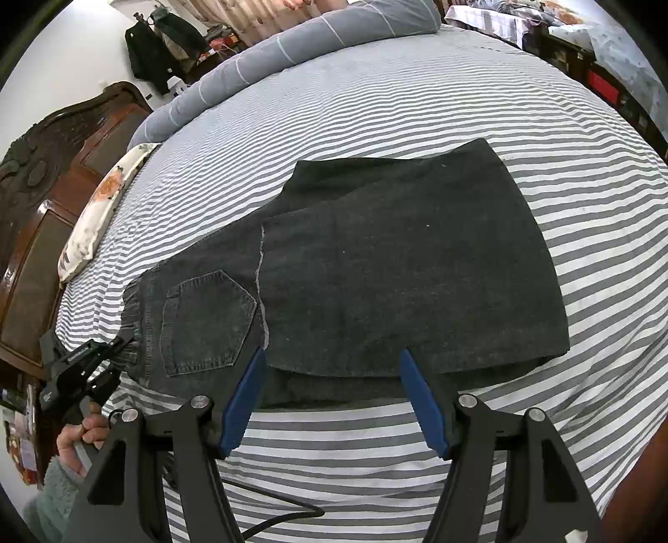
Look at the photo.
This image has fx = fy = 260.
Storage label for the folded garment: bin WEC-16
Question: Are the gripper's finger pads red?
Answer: No, the pads on the gripper fingers are blue.

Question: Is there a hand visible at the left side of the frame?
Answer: Yes, a hand is visible at the lower left, holding a black device.

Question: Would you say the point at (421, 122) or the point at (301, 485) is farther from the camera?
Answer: point at (421, 122)

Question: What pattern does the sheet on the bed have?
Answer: It has grey and white stripes.

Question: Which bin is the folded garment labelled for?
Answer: Bin WEC-16

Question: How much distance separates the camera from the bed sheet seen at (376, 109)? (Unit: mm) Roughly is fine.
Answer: 332

